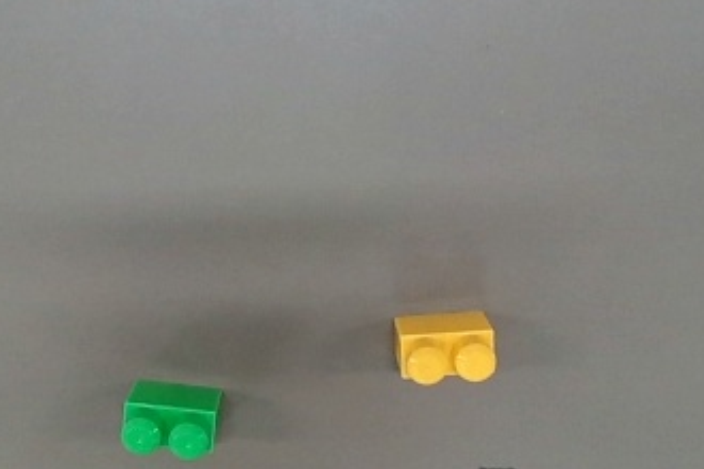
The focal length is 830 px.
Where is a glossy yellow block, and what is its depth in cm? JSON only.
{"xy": [440, 346], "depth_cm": 54.3}
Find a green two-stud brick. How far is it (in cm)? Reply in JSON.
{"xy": [165, 414], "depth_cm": 55.5}
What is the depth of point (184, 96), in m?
0.557
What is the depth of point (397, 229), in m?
0.571
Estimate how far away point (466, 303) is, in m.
0.579
